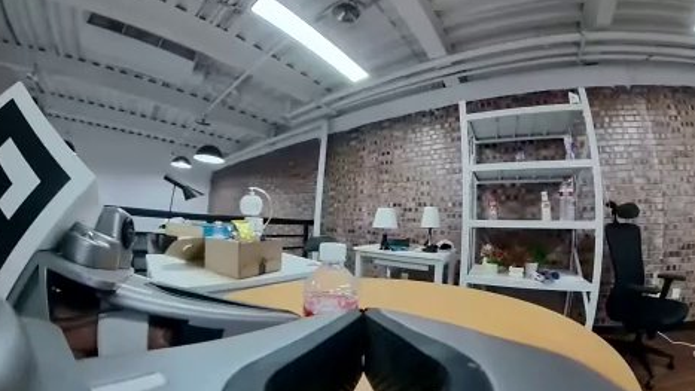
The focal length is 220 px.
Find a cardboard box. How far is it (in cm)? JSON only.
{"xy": [235, 259], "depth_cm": 77.3}
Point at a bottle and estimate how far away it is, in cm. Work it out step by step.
Pixel: (332, 286)
Opposite edges: (306, 280), (353, 276)
Apparent span = sqrt((353 - 306)**2 + (280 - 276)**2) = 47 px
Physical span ~ 5.1 cm
Distance from the camera = focal length * physical span / apparent span = 220 * 5.1 / 47 = 23.9 cm
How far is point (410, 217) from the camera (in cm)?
258.8
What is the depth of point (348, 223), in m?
3.132
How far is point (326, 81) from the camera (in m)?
3.067
